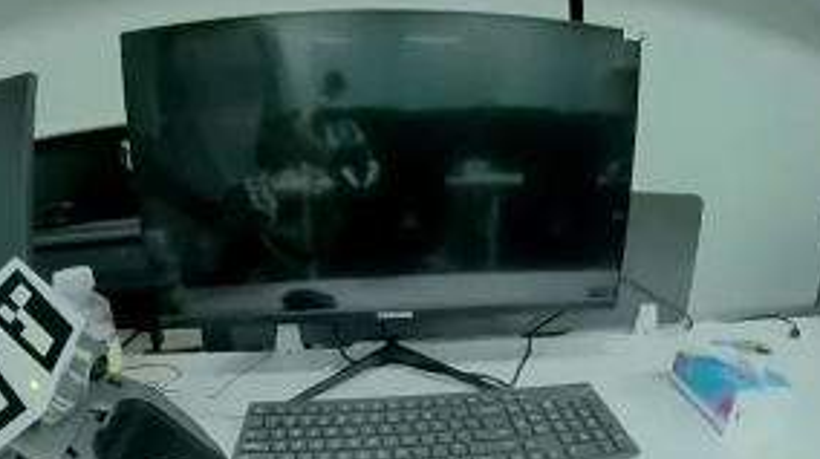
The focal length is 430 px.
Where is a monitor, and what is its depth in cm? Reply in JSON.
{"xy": [376, 171], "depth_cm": 48.2}
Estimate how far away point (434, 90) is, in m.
0.458
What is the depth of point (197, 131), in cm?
44.7
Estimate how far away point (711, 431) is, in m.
0.446
